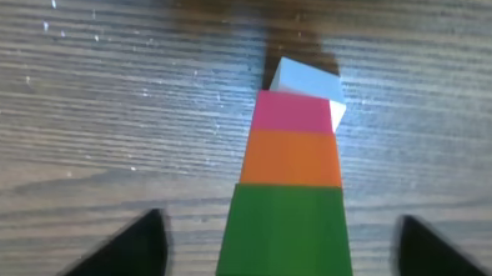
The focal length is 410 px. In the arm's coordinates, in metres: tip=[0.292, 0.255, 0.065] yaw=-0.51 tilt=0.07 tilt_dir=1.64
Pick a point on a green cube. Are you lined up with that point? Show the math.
Green cube: at (284, 235)
Where the gripper would land: (280, 233)
Offset right in the picture ≈ 0.001 m
Offset up in the picture ≈ 0.010 m
Picture right, in the arm's axes = (cos(yaw), sin(yaw)) = (cos(-0.51), sin(-0.51)) = (0.873, -0.488)
Picture up, in the arm's axes = (-sin(yaw), cos(yaw)) = (0.488, 0.873)
Move = offset right * picture right + offset up * picture up = 0.001 * (0.873, -0.488) + 0.010 * (0.488, 0.873) = (0.006, 0.008) m
Target = tip + move = (0.292, 0.255) + (0.006, 0.008) = (0.298, 0.263) m
Distance to move = sqrt(0.006^2 + 0.008^2) = 0.010 m
Lined up (within 0.02 m)? 0.010 < 0.02, so yes
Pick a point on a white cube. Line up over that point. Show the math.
White cube: at (309, 79)
Where the gripper would land: (280, 233)
Offset right in the picture ≈ 0.007 m
Offset up in the picture ≈ 0.013 m
Picture right, in the arm's axes = (cos(yaw), sin(yaw)) = (cos(-0.51), sin(-0.51)) = (0.873, -0.488)
Picture up, in the arm's axes = (-sin(yaw), cos(yaw)) = (0.488, 0.873)
Move = offset right * picture right + offset up * picture up = 0.007 * (0.873, -0.488) + 0.013 * (0.488, 0.873) = (0.012, 0.008) m
Target = tip + move = (0.292, 0.255) + (0.012, 0.008) = (0.304, 0.263) m
Distance to move = sqrt(0.012^2 + 0.008^2) = 0.014 m
Lined up to begin with (within 0.02 m)? 0.014 < 0.02, so yes
